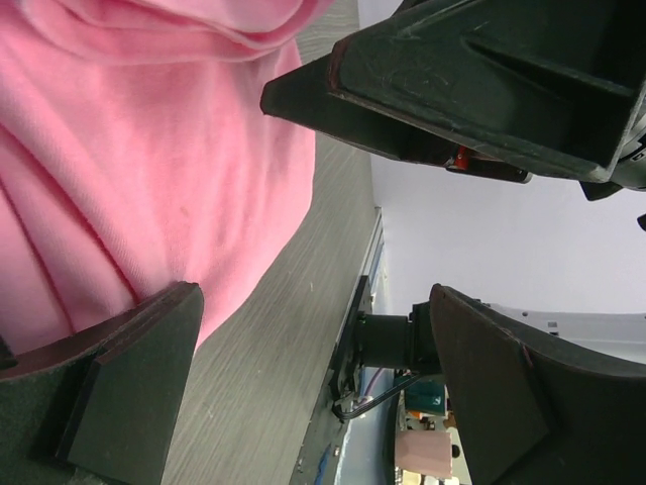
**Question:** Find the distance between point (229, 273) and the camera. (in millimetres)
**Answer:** 165 millimetres

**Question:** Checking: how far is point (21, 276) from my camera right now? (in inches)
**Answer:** 3.9 inches

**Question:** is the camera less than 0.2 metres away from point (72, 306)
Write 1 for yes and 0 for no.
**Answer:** 1

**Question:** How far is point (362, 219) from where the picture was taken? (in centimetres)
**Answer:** 56.9 centimetres

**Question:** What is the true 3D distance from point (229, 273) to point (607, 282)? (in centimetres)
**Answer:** 75.5 centimetres

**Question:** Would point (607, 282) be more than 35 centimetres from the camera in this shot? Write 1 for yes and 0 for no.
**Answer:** 1

